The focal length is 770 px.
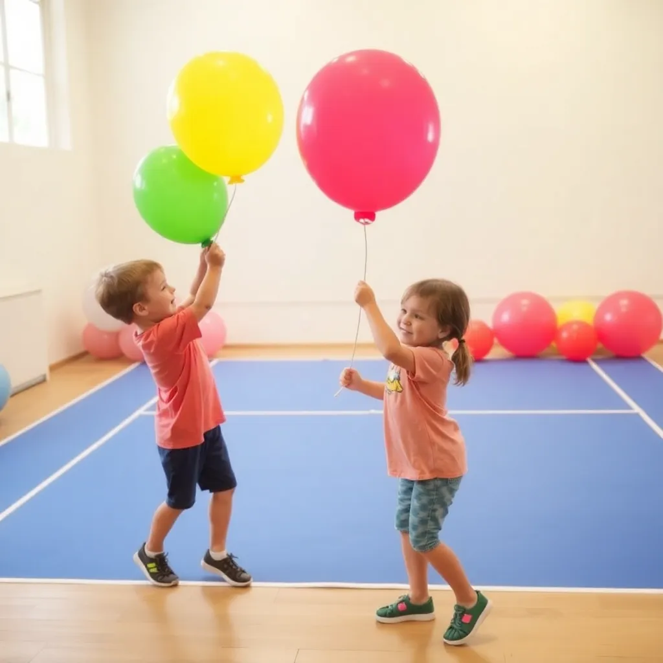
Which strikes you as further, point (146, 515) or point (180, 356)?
point (146, 515)

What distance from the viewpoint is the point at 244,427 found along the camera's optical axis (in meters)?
4.23

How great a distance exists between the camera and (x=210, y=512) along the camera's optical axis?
2.59 meters

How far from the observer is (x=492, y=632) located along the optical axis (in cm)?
220

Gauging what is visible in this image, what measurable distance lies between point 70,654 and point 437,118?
1.88m

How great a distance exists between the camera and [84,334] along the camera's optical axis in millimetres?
6047

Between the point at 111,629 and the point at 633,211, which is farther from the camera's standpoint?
the point at 633,211

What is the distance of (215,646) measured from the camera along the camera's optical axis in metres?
2.17

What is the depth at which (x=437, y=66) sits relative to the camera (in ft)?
20.3

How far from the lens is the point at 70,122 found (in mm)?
6223

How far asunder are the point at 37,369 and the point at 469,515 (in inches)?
138

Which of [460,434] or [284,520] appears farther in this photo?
[284,520]

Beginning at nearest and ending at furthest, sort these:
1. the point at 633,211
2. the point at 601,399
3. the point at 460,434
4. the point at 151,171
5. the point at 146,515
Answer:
the point at 460,434
the point at 151,171
the point at 146,515
the point at 601,399
the point at 633,211

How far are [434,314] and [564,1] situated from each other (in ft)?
16.2

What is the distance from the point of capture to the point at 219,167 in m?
2.42

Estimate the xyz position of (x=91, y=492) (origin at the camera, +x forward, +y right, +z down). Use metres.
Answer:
(3.34, -1.04, 0.70)

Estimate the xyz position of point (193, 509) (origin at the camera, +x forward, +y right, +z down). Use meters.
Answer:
(3.12, -0.56, 0.72)

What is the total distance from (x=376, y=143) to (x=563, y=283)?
14.7ft

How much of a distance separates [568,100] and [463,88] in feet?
2.72

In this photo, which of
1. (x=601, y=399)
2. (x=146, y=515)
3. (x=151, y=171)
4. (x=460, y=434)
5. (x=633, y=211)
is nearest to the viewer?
(x=460, y=434)

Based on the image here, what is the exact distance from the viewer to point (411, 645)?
2148 mm

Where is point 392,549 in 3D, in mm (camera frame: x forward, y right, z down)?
(2713, 216, 769)

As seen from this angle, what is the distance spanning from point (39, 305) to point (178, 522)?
2.86 meters
